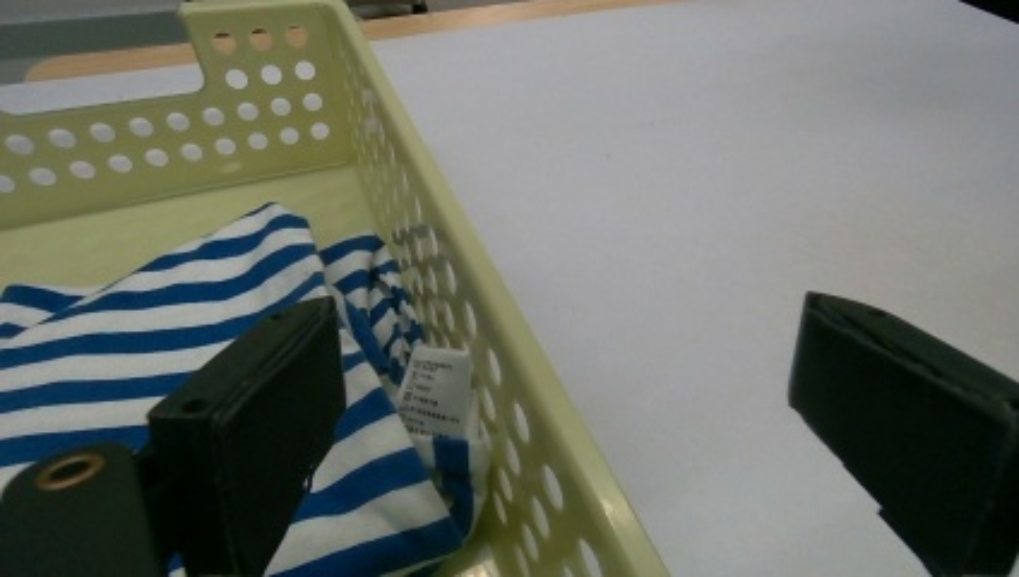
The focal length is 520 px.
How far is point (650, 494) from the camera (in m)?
0.170
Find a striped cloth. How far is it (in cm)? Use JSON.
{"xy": [104, 347], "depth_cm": 16.4}
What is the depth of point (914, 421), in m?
0.068
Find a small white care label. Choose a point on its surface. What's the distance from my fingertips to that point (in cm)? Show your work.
Where the fingertips would meet: pixel (554, 323), depth ≈ 11.4 cm
Small white care label: pixel (433, 395), depth ≈ 14.2 cm
Forward = object depth - fingertip depth = 14.2 - 11.4 = 2.8 cm
Right of the fingertips ≈ -3.0 cm
Down from the fingertips ≈ 2.2 cm
Straight-line distance = sqrt(forward^2 + right^2 + down^2) = sqrt(2.8^2 + (-3.0)^2 + 2.2^2) = 4.7 cm
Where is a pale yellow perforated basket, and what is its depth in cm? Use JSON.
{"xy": [128, 174], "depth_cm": 24.3}
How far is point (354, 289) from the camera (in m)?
0.199
